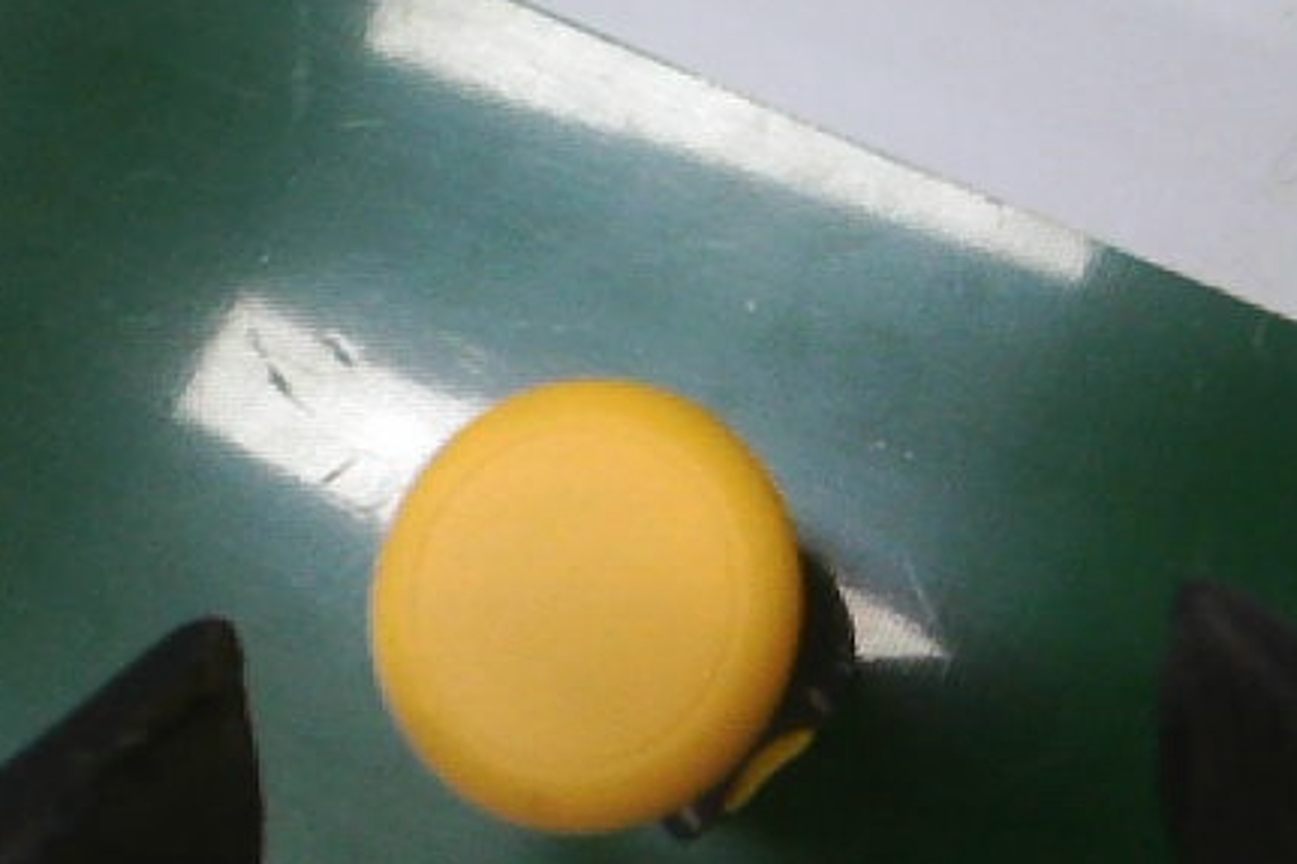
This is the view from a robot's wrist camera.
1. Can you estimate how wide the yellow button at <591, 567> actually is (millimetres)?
37
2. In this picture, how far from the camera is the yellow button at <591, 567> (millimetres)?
127
